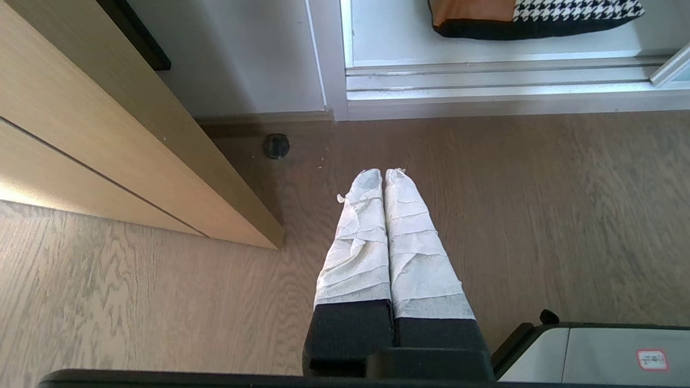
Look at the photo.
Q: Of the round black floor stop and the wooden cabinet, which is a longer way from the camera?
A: The round black floor stop.
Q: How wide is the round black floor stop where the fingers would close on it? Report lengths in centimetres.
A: 6.4 cm.
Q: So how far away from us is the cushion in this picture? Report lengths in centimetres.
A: 72.8 cm.
